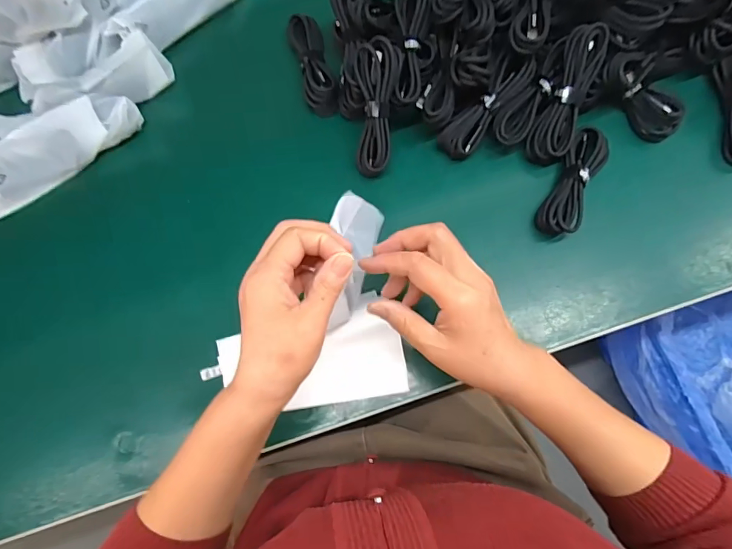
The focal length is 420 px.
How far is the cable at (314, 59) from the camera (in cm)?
43.6
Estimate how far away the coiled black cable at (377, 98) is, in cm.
39.4
